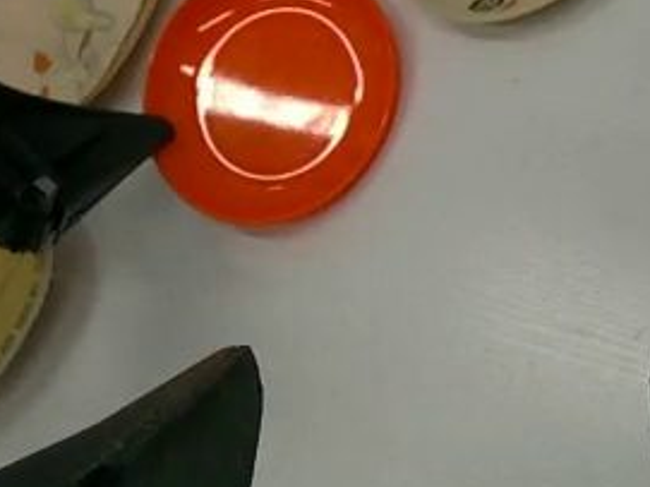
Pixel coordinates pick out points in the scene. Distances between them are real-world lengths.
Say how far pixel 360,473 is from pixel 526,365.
It's about 3.9 in.
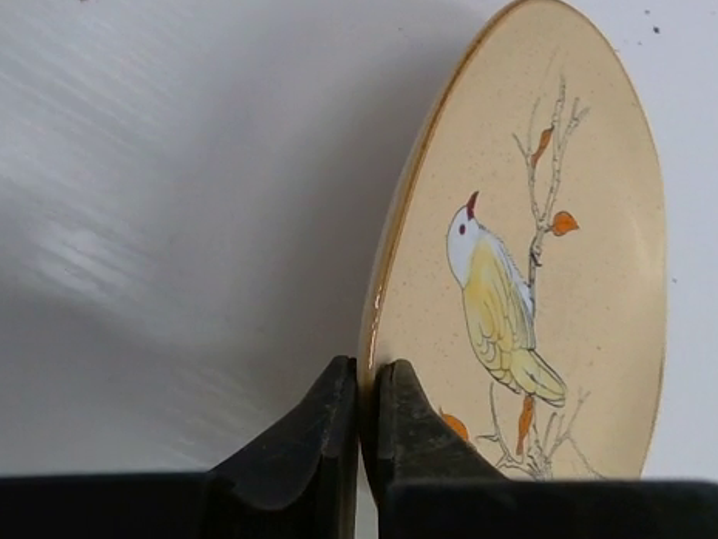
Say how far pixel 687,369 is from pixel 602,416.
It's about 3.7 in.
